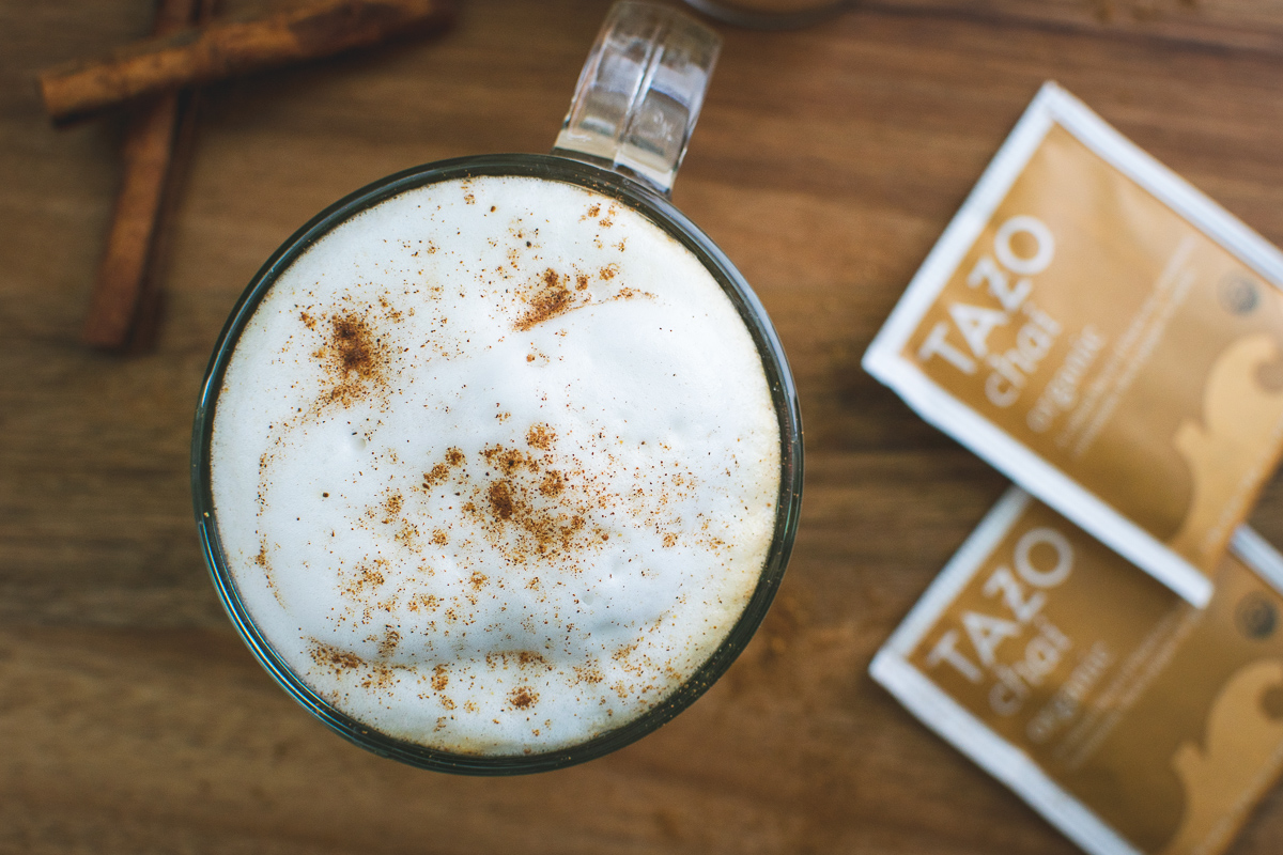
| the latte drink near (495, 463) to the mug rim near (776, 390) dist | 0.040 meters. |
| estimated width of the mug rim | 0.086 meters. |
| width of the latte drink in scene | 0.077 meters. |
